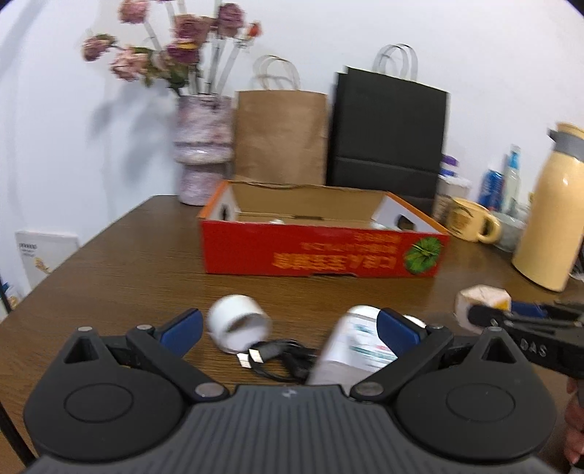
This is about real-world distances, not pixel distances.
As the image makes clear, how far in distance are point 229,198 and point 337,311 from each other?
0.952ft

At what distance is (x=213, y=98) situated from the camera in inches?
18.57

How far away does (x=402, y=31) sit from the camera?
503 millimetres

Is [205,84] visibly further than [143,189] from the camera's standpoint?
No

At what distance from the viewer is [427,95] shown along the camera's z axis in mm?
482

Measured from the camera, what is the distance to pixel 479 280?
0.360 metres

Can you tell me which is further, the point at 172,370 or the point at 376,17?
the point at 376,17

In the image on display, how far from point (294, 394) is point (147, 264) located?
33.4 centimetres

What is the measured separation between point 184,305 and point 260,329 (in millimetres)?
97

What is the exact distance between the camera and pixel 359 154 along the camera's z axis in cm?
53.7

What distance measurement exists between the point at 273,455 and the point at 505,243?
668 millimetres

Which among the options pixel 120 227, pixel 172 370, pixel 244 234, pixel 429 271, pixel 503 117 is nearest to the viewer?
pixel 172 370

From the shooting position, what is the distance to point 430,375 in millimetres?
60

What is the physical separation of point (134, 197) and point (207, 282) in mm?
530

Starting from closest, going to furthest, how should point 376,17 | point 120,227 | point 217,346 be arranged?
point 217,346
point 120,227
point 376,17

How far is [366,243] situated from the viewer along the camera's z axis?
32.2cm

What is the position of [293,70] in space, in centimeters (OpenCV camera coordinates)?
(0.6, -41.2, 55.7)

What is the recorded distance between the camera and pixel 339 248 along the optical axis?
0.323 metres

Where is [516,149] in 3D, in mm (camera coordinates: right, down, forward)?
(694, -289, 584)

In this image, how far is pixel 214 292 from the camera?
292mm

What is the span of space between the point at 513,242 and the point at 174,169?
0.852 meters

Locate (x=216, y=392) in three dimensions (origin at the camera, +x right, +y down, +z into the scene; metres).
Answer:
(-0.018, 0.037, 0.058)

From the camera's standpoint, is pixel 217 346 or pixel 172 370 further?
pixel 217 346
